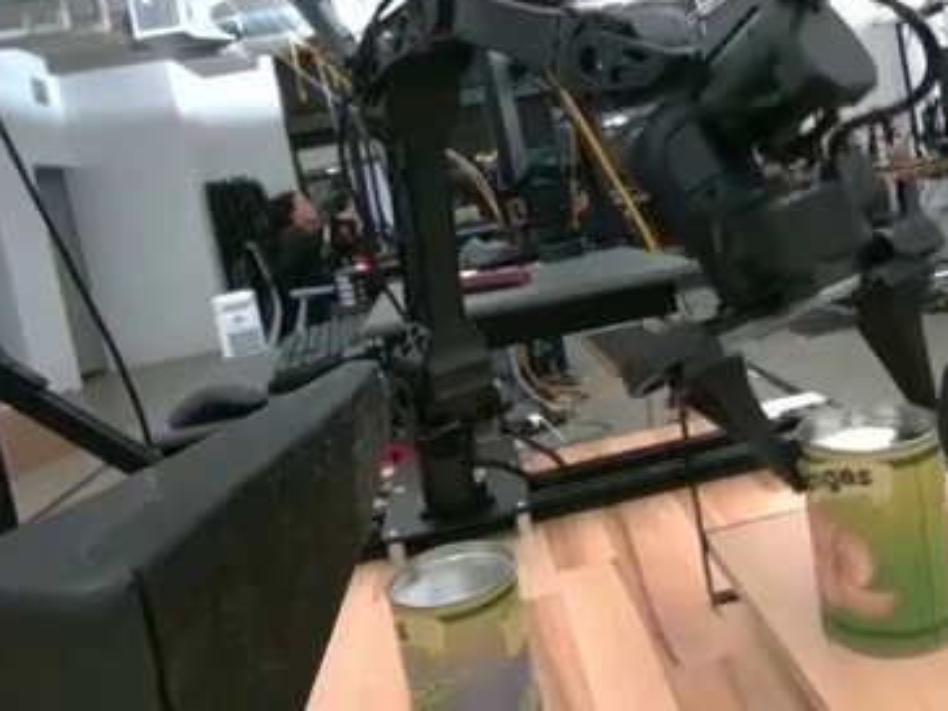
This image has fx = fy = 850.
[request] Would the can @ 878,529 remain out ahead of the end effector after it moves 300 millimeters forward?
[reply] No.
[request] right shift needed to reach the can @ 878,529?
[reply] Yes.
